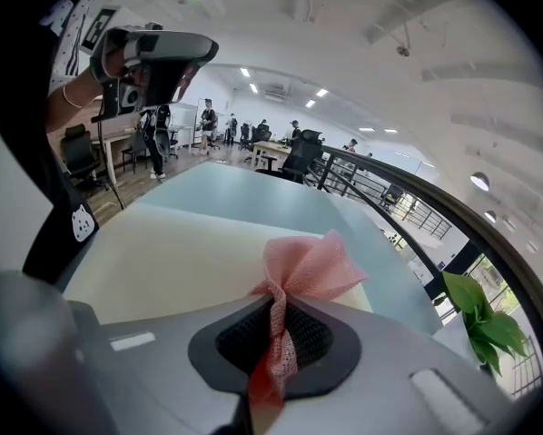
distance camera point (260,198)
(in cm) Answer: The camera is 43.7 cm from point (260,198).
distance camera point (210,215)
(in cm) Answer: The camera is 30.1 cm from point (210,215).
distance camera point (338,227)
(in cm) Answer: The camera is 41.3 cm from point (338,227).
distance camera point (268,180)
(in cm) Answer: The camera is 59.6 cm from point (268,180).
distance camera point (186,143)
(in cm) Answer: The camera is 398.8 cm from point (186,143).
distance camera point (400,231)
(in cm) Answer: The camera is 46.6 cm from point (400,231).
